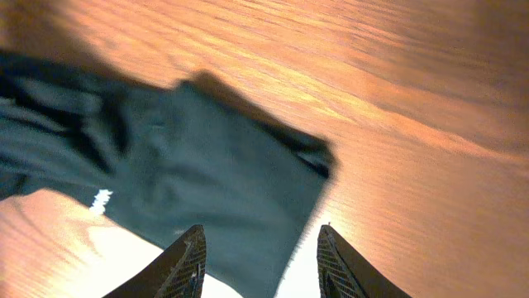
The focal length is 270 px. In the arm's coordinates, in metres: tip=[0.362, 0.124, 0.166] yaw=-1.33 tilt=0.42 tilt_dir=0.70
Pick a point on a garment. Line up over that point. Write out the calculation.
Garment: at (188, 165)
Going straight down, the gripper lands at: (296, 173)
Offset right in the picture ≈ -0.114 m
Offset up in the picture ≈ 0.005 m
Picture right, in the arm's axes = (cos(yaw), sin(yaw)) = (cos(-1.33), sin(-1.33)) = (0.238, -0.971)
Picture up, in the arm's axes = (-sin(yaw), cos(yaw)) = (0.971, 0.238)
Move = offset right × picture right + offset up × picture up = -0.114 × (0.238, -0.971) + 0.005 × (0.971, 0.238) = (-0.022, 0.112) m
Goal = tip + move = (0.362, 0.124) + (-0.022, 0.112) = (0.340, 0.236) m
Distance to move = √((-0.022)² + 0.112²) = 0.114 m
Already lined up (within 0.02 m)? 0.114 ≥ 0.02, so no
